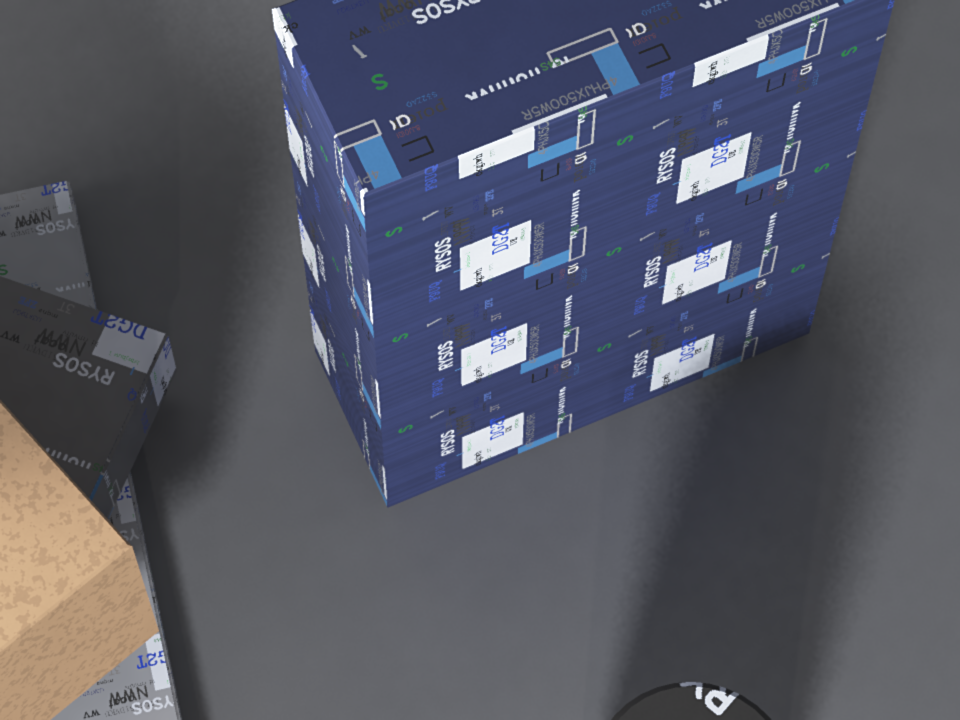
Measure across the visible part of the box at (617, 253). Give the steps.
Physical size ≈ 17.1 cm
Endpoints: (303, 253), (829, 253)
Apparent size = 829 - 303 = 526 px
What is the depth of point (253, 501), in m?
0.959
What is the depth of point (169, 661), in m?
0.930
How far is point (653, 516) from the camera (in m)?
0.957
